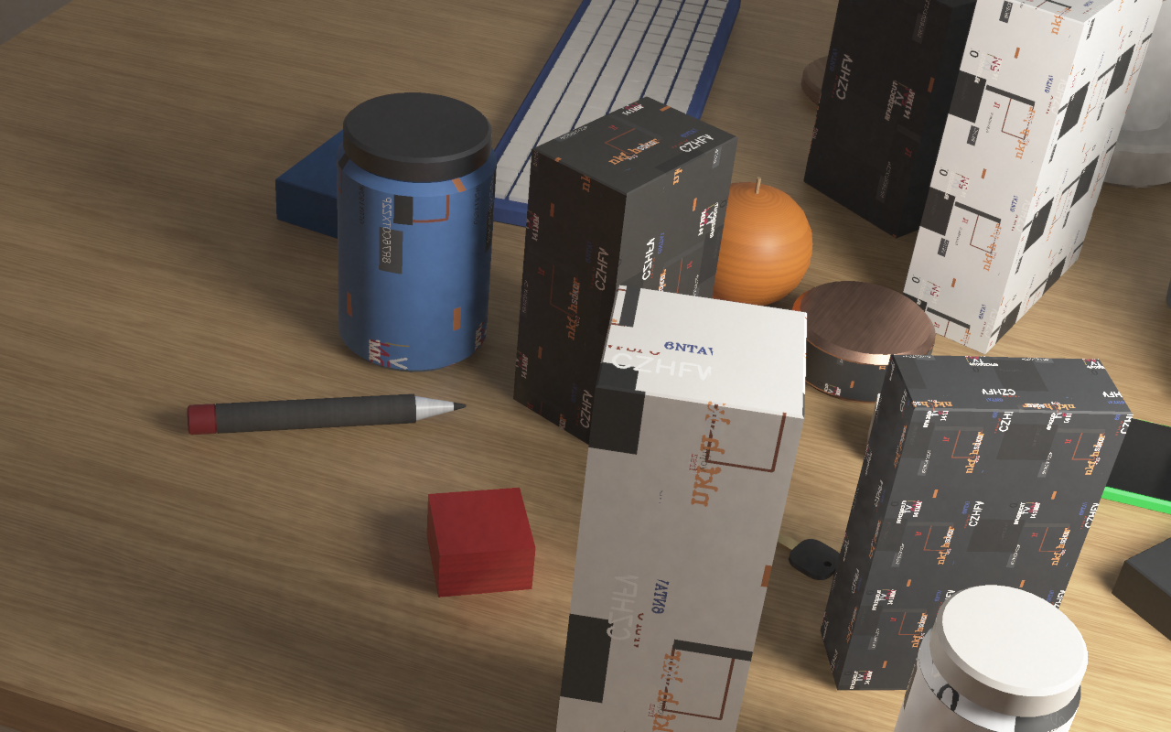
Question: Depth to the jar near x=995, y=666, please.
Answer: roughly 54.7 centimeters

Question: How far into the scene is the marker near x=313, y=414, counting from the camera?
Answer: roughly 79.7 centimeters

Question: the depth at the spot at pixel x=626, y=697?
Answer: roughly 58.8 centimeters

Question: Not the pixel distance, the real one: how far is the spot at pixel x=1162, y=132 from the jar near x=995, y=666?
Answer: roughly 70.0 centimeters

